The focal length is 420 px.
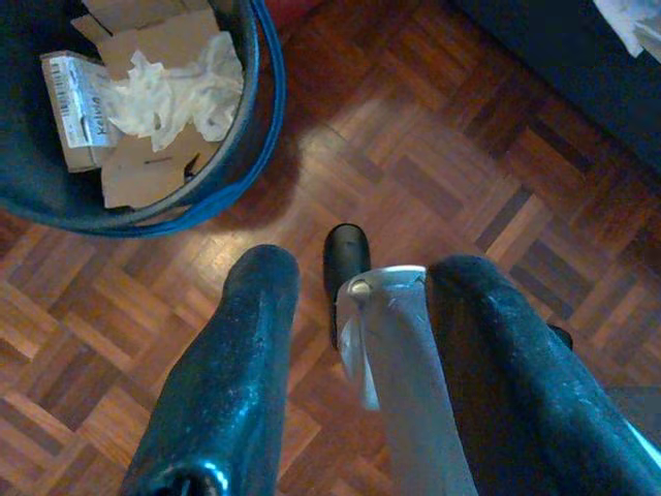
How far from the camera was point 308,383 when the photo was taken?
650mm

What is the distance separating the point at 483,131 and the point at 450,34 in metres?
0.157

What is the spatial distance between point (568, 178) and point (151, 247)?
66.3 cm

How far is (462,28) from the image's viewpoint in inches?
24.80

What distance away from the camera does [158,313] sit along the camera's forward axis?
2.106ft

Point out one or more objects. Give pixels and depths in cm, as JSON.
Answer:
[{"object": "parquet floor", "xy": [434, 144], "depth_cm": 64.0}, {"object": "small white box", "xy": [76, 97], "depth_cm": 46.2}, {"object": "dark round bin", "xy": [244, 133], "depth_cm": 37.4}]

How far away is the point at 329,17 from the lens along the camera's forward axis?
0.627 m

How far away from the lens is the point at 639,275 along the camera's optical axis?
2.149 ft

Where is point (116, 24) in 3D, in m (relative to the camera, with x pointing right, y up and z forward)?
(-0.237, 0.251, 0.461)

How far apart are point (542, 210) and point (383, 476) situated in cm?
49.2

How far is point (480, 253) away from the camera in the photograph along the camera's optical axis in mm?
649

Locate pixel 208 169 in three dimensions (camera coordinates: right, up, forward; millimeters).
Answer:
(-107, 70, 369)

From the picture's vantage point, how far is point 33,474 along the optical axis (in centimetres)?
64.8

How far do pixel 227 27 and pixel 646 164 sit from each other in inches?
25.71

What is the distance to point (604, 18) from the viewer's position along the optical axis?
0.442m

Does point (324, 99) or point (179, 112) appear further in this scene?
point (324, 99)

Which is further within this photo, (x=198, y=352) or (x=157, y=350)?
(x=157, y=350)

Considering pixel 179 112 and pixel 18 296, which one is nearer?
pixel 179 112
